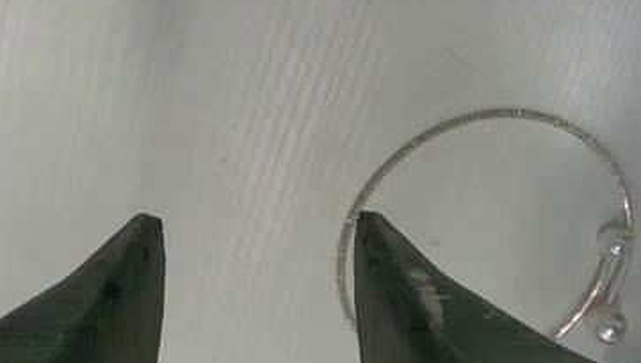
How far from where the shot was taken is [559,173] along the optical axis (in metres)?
0.283

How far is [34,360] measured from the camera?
80mm

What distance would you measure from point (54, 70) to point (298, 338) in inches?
5.09

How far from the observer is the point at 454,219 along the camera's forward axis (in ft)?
0.917

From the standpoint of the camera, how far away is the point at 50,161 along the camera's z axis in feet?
0.770

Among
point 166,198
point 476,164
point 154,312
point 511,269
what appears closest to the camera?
point 154,312

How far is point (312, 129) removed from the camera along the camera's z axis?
0.252 m

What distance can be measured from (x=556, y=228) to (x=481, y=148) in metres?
0.048

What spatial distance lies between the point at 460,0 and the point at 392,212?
7.6cm

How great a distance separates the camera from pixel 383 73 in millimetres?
251

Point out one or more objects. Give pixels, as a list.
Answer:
- bangle (497,116)

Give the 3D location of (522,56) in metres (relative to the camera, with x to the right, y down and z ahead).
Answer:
(0.067, -0.042, 0.261)

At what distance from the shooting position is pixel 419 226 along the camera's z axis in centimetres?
27.7

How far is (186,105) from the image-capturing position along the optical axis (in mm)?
238

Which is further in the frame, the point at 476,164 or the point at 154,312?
the point at 476,164

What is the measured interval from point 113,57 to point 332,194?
86 mm

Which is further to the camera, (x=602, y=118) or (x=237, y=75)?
(x=602, y=118)

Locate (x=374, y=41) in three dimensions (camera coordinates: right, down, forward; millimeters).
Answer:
(17, -45, 245)
